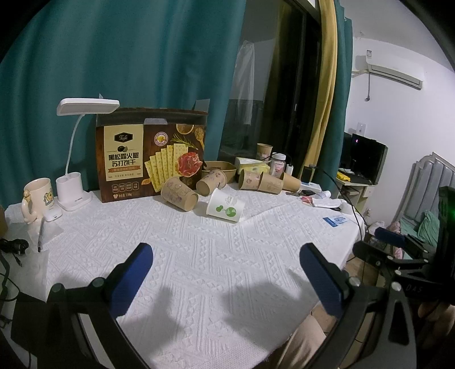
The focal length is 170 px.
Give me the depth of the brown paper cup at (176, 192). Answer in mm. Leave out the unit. 440
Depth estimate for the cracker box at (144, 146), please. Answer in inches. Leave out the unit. 16.9
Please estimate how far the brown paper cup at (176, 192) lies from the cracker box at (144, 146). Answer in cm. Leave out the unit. 15.8
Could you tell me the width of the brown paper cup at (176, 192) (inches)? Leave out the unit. 2.4
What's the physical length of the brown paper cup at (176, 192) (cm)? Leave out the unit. 10.3
